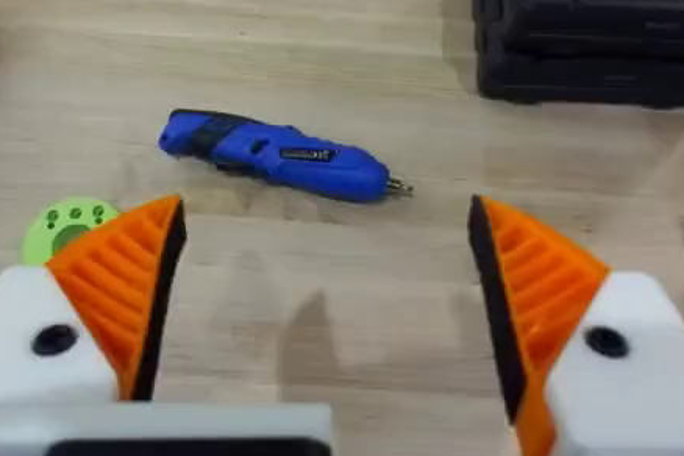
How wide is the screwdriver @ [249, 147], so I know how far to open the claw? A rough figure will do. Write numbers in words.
five centimetres

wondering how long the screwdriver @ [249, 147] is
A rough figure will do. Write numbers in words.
twenty-three centimetres

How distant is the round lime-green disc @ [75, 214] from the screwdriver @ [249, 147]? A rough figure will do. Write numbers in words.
sixteen centimetres

